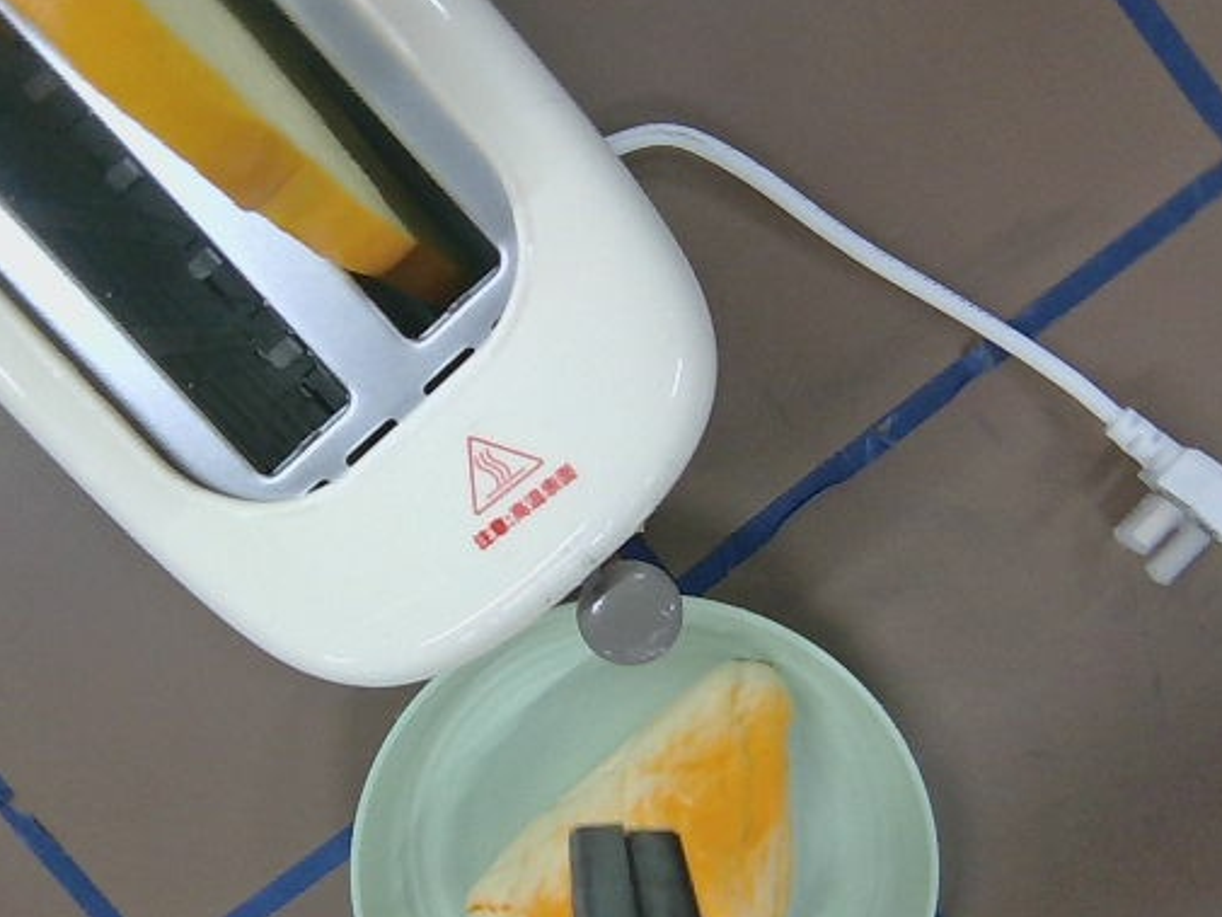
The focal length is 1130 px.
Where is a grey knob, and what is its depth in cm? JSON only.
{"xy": [630, 613], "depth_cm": 25.5}
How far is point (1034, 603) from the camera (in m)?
0.386
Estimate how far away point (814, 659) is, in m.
0.366
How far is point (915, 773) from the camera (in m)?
0.370
